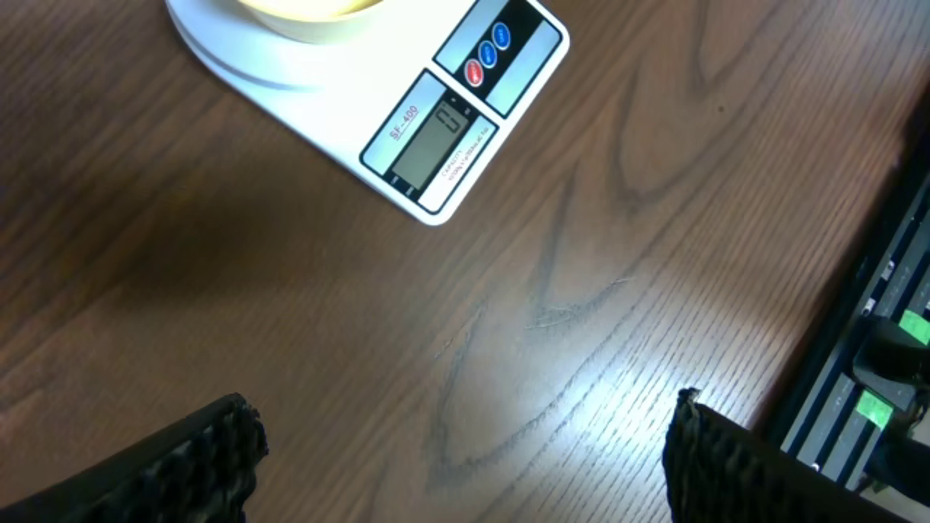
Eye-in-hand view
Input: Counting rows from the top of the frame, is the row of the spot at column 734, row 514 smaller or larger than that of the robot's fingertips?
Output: Larger.
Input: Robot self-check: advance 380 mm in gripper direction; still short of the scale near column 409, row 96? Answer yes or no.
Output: No.
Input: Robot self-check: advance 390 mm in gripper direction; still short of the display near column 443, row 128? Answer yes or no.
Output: No.
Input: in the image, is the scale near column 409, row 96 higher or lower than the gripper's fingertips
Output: Higher.
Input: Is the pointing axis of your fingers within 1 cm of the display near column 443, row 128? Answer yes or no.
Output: No.
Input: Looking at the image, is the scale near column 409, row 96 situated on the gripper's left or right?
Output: left
